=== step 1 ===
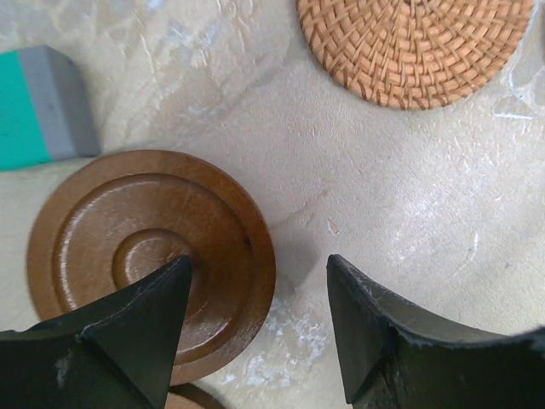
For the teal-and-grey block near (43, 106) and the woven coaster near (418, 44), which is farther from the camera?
the woven coaster
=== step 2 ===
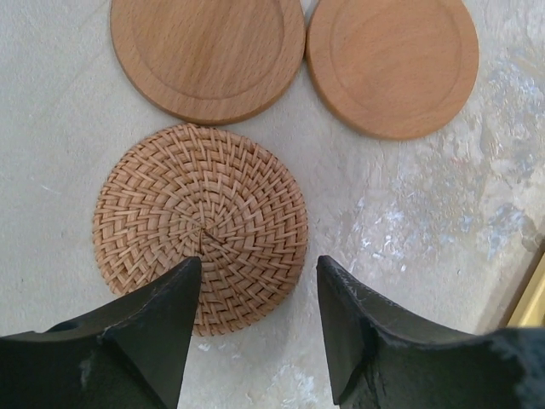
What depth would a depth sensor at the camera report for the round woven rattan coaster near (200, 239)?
154 millimeters
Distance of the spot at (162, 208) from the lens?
153 millimeters
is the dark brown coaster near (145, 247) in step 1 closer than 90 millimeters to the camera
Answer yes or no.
no
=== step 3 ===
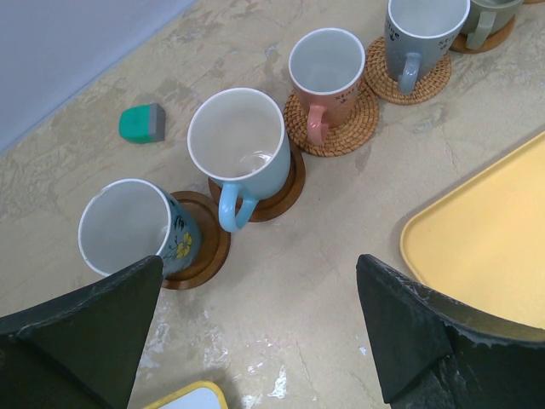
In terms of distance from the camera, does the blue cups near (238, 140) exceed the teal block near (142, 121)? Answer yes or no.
no
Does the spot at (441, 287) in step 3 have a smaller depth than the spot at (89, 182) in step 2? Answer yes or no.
no
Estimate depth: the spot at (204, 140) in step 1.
151 millimeters
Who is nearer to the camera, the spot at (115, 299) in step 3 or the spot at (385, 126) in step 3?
the spot at (115, 299) in step 3
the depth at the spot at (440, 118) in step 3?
360 millimeters
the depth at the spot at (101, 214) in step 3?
282 millimeters
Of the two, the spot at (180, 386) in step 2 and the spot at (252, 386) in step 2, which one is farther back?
the spot at (252, 386) in step 2
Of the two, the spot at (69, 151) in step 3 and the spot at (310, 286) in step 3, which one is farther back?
the spot at (69, 151) in step 3
